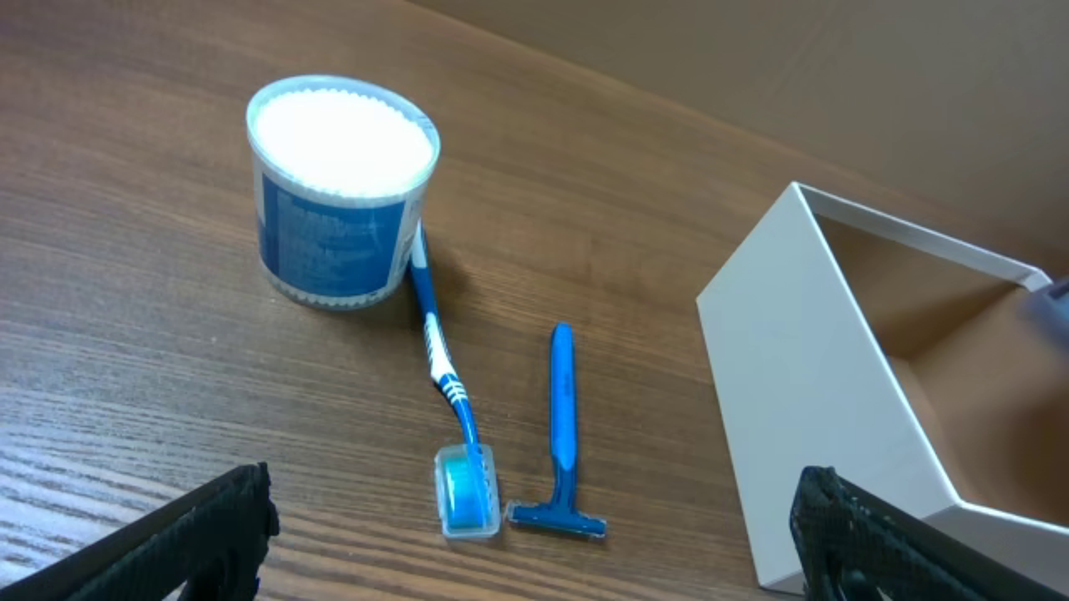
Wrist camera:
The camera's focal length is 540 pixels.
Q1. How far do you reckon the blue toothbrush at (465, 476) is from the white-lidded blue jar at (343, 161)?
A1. 14.1 cm

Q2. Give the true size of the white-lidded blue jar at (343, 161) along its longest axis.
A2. 10.7 cm

